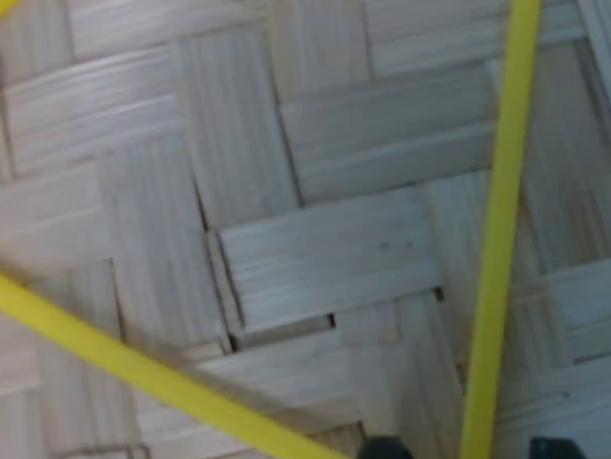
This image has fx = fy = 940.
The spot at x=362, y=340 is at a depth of 5 in.
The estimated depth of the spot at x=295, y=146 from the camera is 5 in.
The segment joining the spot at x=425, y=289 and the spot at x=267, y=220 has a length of 1 in.
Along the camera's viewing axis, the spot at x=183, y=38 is 5 in out.
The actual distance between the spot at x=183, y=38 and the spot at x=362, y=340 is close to 2 in.
